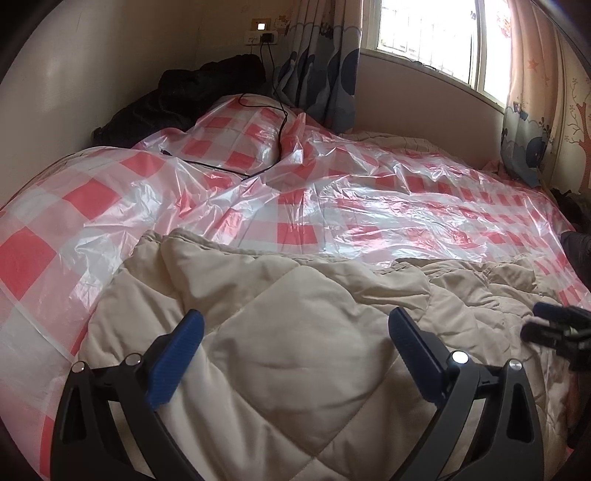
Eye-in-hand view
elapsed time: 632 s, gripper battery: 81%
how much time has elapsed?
632 seconds have elapsed.
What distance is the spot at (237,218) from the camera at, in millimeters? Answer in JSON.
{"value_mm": 331}
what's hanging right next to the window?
patterned curtains
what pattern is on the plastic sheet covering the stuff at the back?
checked squares
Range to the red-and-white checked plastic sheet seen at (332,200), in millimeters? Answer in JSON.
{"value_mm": 425}
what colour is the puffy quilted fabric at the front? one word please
beige
